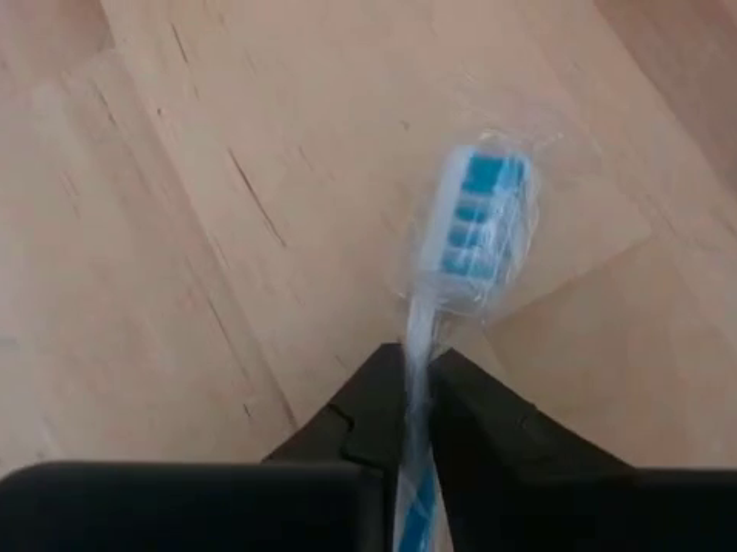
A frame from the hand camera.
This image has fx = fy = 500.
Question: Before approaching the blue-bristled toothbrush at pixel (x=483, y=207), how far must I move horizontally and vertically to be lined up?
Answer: right: 11 mm; up: 34 mm

